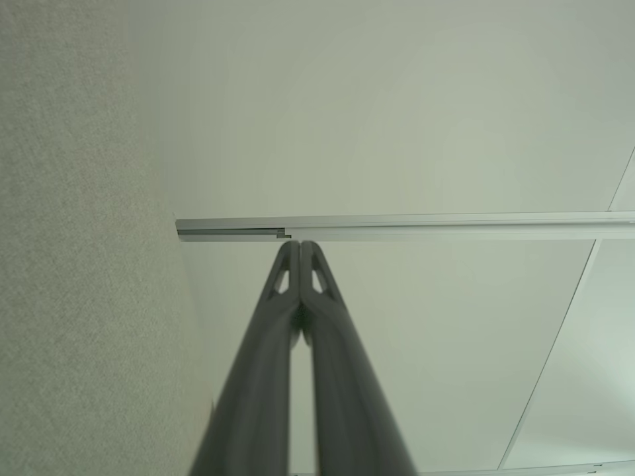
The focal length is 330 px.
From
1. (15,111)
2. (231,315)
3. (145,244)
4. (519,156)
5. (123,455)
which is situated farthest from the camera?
(231,315)

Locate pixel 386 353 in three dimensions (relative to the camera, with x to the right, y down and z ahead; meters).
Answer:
(0.197, 0.327, 0.949)

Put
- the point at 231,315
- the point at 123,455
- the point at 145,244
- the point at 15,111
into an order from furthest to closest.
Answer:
the point at 231,315
the point at 145,244
the point at 123,455
the point at 15,111

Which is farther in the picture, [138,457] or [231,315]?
[231,315]

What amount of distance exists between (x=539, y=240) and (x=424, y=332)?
36.6 cm

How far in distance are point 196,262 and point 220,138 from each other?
0.315 metres

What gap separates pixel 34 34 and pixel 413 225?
0.707 metres

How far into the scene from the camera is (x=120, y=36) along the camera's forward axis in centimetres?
28.8

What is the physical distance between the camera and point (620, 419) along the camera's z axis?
109.0 cm

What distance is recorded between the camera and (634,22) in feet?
1.868

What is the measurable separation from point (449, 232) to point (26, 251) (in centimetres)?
75.5

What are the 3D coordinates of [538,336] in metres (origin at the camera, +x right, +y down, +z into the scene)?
(0.621, 0.277, 0.931)

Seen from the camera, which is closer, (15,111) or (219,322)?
(15,111)

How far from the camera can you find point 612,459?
117.1 centimetres

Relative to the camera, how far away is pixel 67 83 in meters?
0.211

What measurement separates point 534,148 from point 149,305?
760 millimetres

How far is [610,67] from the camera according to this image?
60.8 cm

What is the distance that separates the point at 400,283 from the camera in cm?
83.6

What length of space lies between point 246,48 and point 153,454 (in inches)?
24.16

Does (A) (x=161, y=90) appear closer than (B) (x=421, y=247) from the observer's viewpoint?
Yes

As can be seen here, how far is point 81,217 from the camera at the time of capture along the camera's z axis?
22.5 centimetres

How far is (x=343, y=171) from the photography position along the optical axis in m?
0.693

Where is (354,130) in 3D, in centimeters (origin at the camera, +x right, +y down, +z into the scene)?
(7.6, -21.8, 65.2)
